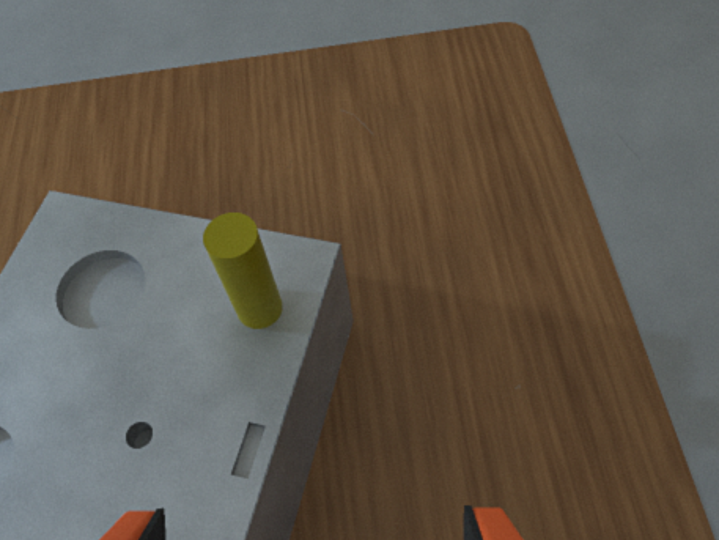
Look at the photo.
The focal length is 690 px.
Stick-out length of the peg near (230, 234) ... 5 cm
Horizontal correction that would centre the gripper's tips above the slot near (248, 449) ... 5 cm
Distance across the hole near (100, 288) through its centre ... 4 cm
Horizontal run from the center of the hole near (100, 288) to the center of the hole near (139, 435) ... 6 cm
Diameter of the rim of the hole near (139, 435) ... 1 cm
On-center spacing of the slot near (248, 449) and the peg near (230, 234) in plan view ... 5 cm
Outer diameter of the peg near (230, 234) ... 2 cm
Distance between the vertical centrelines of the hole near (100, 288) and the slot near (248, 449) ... 9 cm
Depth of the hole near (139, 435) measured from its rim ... 1 cm
